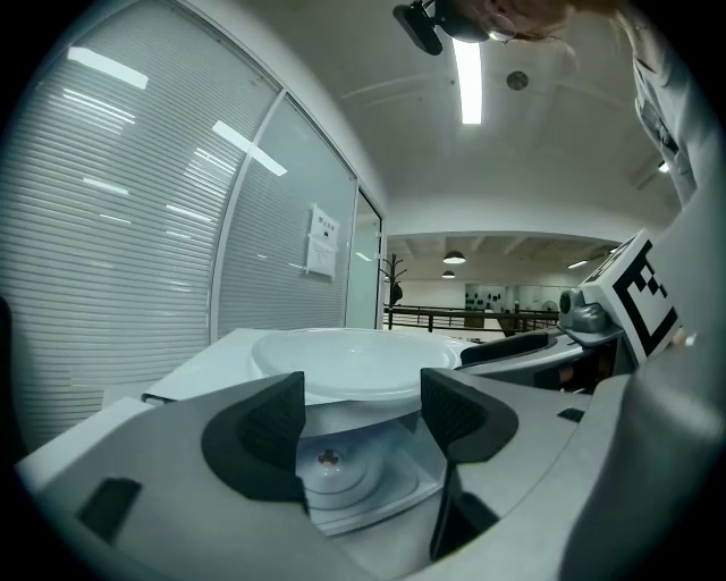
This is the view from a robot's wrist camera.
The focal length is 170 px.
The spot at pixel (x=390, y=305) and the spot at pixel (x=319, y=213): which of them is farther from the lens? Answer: The spot at pixel (x=390, y=305).
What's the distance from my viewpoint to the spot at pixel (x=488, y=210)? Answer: 189 centimeters.
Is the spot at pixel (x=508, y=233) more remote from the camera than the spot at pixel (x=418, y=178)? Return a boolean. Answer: False
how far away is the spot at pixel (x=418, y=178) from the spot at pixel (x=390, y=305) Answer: 198 centimeters.
